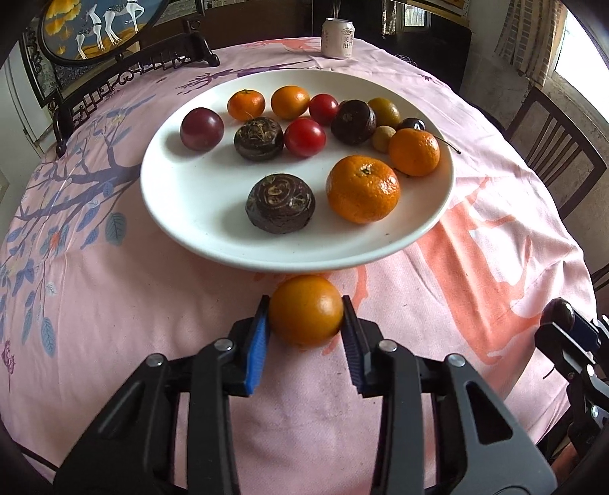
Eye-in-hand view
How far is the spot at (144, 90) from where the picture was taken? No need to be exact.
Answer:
Approximately 31 cm.
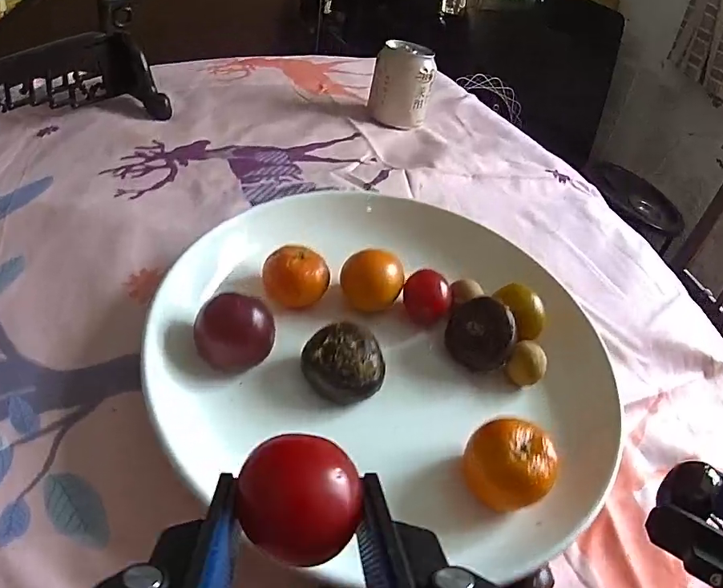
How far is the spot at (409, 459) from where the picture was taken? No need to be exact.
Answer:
Approximately 23 cm.
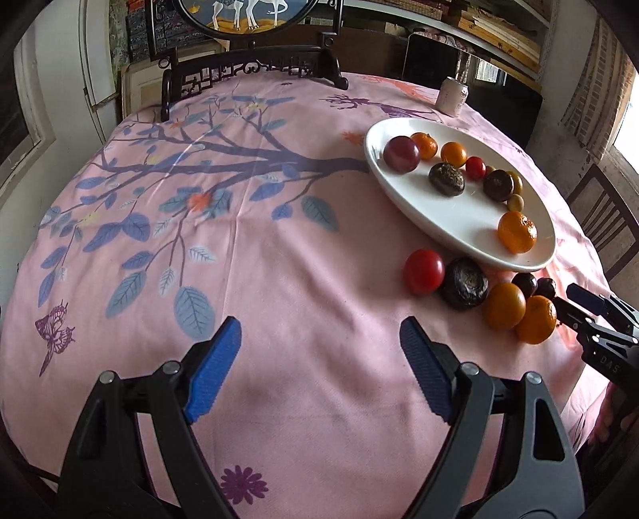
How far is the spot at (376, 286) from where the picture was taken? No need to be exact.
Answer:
Approximately 17 cm.
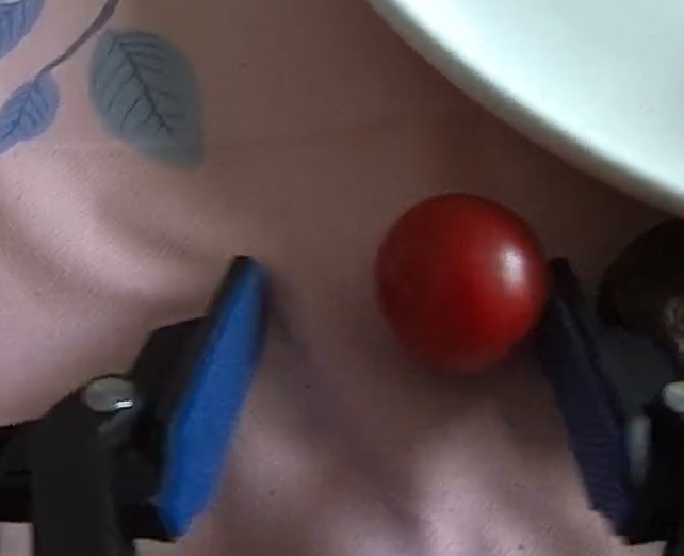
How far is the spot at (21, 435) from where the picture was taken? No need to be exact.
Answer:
Approximately 9 cm.
